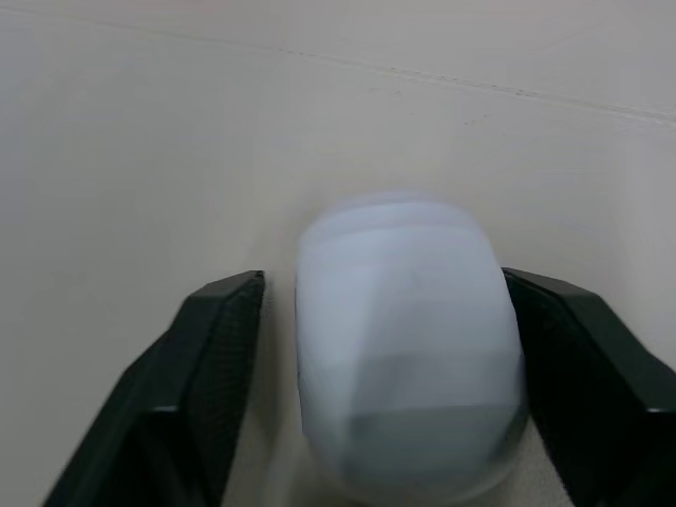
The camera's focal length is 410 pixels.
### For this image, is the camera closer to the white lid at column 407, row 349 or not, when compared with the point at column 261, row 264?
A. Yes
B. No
A

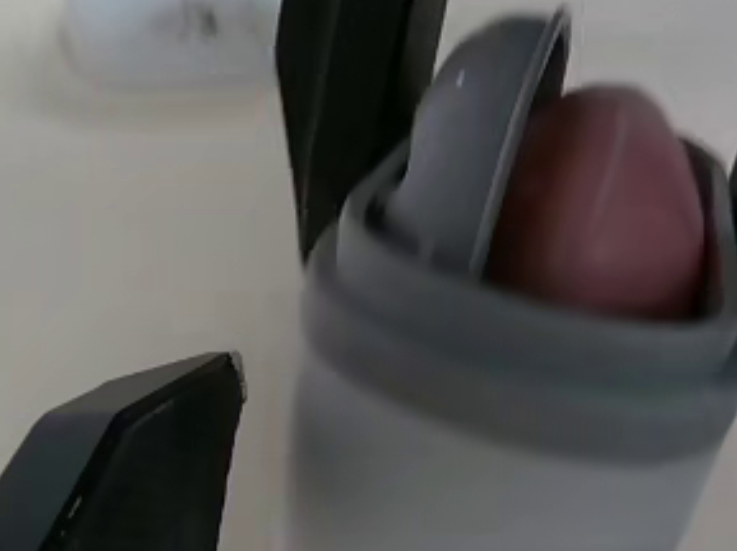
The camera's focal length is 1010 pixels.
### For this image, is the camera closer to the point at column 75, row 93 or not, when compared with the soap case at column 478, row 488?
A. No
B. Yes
A

